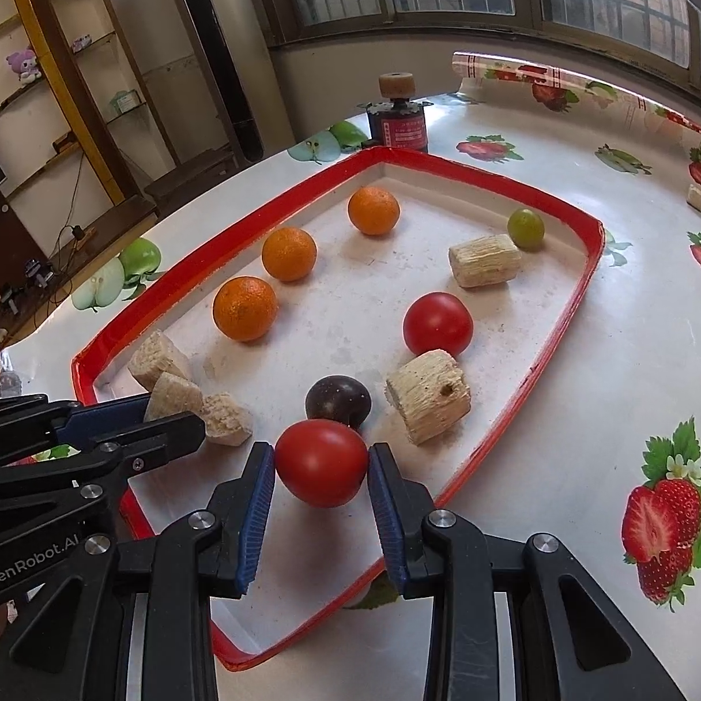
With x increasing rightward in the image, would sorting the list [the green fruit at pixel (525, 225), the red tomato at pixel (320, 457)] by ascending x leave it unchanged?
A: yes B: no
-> B
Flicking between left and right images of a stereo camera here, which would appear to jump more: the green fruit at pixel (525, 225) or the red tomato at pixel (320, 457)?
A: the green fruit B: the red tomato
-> B
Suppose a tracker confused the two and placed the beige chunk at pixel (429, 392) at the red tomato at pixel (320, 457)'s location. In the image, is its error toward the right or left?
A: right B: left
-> B
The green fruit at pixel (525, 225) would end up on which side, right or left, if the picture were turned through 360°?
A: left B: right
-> B
